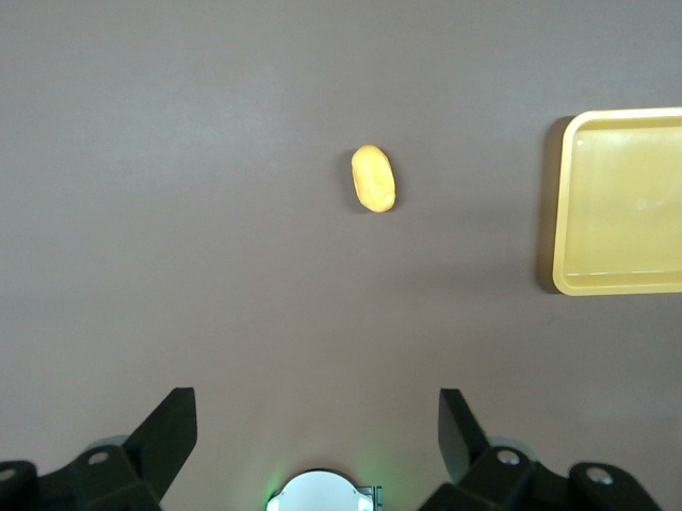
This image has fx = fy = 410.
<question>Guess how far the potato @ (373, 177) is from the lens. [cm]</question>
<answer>The potato @ (373, 177) sits 53.9 centimetres from the camera.</answer>
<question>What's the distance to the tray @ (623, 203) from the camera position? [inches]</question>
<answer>The tray @ (623, 203) is at a depth of 23.4 inches.</answer>
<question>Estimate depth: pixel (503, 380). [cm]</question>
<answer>Pixel (503, 380) has a depth from the camera of 66.1 centimetres.</answer>
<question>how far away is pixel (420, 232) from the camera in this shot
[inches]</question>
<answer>The z-distance from the camera to pixel (420, 232) is 24.1 inches.</answer>
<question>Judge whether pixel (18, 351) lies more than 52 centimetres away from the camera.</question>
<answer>Yes</answer>
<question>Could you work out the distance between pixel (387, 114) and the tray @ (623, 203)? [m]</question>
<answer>The distance of pixel (387, 114) from the tray @ (623, 203) is about 0.367 metres.</answer>
